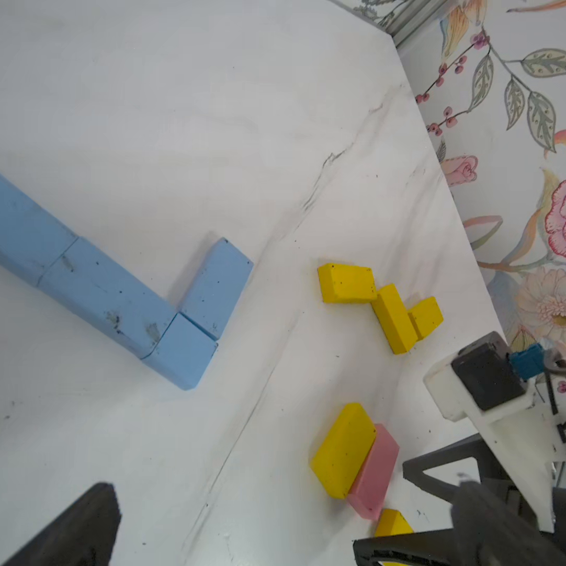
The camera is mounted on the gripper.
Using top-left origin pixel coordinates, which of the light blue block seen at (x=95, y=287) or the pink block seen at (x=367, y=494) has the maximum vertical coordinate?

the pink block

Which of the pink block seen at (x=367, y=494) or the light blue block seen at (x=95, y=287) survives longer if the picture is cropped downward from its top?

the pink block

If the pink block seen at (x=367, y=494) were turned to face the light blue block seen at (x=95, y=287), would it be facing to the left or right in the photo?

left

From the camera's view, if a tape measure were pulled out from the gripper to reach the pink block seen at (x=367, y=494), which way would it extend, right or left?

right

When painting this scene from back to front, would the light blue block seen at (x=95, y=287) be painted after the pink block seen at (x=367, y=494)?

yes

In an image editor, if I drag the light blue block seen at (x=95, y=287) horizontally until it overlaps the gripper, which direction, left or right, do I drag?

right

